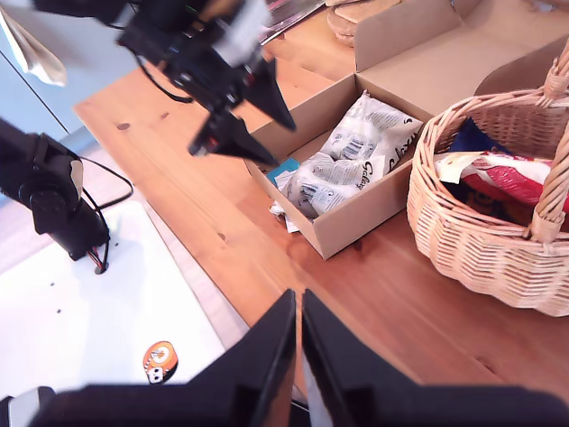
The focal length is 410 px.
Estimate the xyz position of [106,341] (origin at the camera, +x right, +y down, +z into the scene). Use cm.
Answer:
(-20.2, 14.6, 47.0)

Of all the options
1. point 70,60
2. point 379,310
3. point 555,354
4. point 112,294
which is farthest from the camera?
point 70,60

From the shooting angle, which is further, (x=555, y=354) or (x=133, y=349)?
(x=133, y=349)

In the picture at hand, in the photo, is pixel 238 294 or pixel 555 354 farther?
pixel 238 294

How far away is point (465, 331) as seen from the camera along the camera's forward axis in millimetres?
372

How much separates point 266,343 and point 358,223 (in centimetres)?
36.3

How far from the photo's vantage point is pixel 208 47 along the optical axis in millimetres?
381

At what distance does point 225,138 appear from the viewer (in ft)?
1.401

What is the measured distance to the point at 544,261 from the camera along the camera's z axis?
293 millimetres

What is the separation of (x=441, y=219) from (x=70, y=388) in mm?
415

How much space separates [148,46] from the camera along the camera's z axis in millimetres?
383

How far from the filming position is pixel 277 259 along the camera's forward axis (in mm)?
486

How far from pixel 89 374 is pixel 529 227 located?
44.9 cm

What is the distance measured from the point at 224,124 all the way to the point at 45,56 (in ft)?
5.802

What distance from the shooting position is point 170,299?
1.593 ft

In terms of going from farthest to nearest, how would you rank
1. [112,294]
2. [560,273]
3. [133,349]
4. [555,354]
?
[112,294]
[133,349]
[555,354]
[560,273]

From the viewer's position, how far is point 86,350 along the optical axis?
47.1cm

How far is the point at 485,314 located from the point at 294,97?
470 millimetres

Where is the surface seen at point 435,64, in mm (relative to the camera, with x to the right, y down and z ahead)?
(207, -203, 557)

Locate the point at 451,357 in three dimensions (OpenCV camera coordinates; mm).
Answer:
(148, 128, 361)

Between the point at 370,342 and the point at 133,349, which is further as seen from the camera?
the point at 133,349

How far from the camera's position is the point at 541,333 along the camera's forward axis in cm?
35.3

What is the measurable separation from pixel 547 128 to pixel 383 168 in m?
0.169
